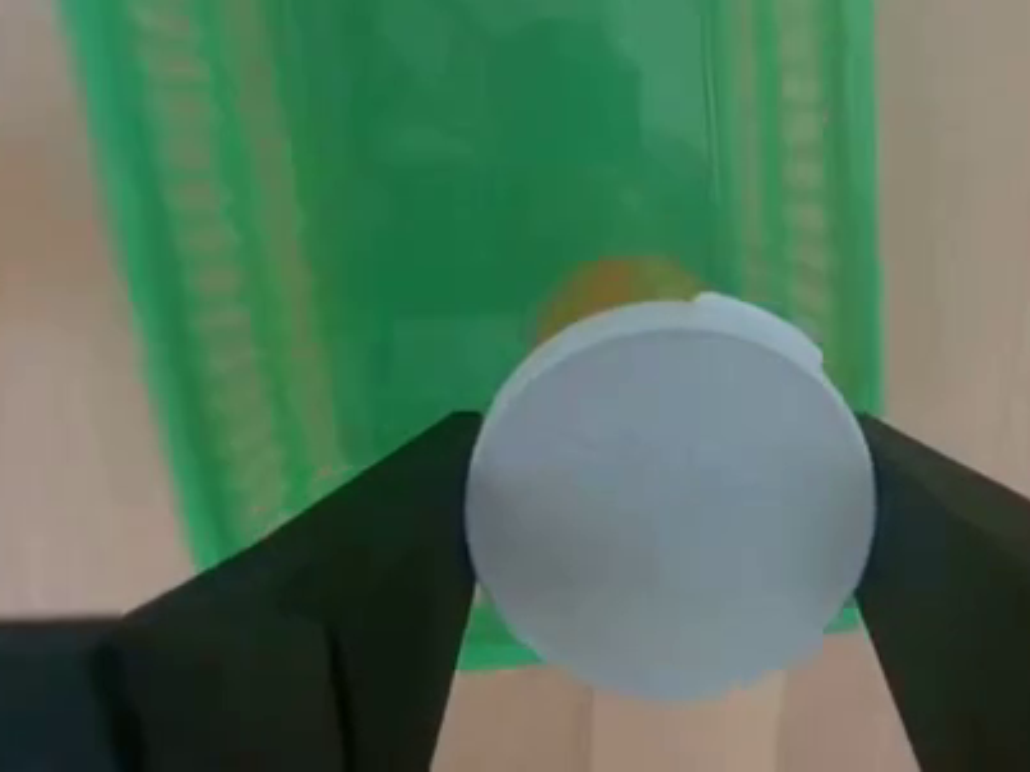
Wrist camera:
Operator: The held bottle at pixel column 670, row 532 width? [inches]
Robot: 1.7
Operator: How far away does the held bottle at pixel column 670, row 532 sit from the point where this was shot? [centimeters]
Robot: 8.9
